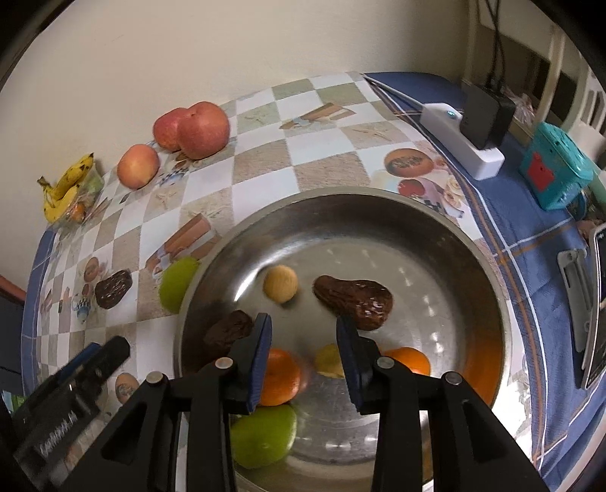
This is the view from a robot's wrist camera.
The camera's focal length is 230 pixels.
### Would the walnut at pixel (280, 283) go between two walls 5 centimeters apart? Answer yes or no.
yes

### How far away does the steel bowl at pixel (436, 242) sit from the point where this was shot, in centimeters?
15.1 centimeters

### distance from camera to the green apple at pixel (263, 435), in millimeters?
107 millimeters

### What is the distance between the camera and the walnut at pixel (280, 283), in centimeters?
16.9 centimeters

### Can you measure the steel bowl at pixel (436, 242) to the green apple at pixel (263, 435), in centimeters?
17.4 centimeters

